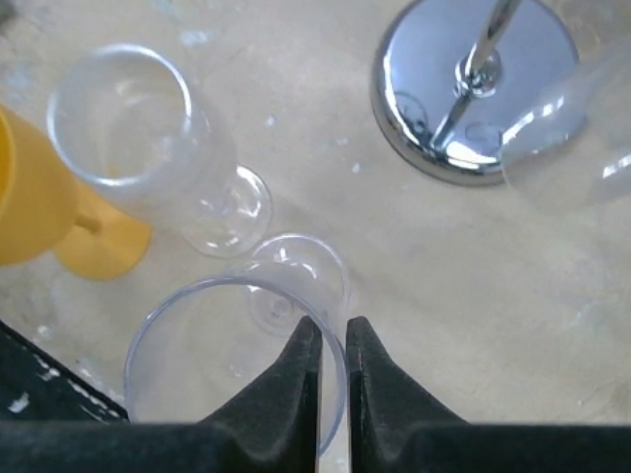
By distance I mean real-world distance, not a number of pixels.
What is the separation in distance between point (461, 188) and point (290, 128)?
13.1cm

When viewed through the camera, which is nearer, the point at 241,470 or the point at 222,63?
the point at 241,470

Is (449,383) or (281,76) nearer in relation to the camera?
(449,383)

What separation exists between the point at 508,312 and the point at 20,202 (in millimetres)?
300

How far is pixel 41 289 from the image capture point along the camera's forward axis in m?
0.40

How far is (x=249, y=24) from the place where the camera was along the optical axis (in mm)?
421

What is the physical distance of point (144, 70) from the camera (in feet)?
0.76

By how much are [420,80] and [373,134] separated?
0.161ft

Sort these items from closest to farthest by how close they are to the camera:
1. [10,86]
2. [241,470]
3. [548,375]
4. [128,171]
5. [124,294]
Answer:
1. [241,470]
2. [128,171]
3. [548,375]
4. [124,294]
5. [10,86]

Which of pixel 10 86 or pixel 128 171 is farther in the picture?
pixel 10 86

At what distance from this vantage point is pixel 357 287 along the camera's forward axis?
38.5cm

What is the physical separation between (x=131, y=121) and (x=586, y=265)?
0.31 meters

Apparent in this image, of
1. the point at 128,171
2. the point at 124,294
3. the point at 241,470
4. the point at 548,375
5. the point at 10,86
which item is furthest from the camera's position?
the point at 10,86

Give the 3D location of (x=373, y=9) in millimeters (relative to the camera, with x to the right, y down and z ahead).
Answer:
(43, -168, 417)

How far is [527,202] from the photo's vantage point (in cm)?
38.6

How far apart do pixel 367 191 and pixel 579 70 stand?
17.1cm

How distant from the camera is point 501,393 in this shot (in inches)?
14.41

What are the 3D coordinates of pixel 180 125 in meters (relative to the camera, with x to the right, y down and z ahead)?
(-0.054, -0.044, 0.225)

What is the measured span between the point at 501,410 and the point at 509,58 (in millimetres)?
243

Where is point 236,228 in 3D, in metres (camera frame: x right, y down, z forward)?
(-0.056, -0.006, 0.397)

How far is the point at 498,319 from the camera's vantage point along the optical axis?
0.37m

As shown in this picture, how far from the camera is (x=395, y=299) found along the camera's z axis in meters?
0.38

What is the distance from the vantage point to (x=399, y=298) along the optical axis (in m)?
0.38
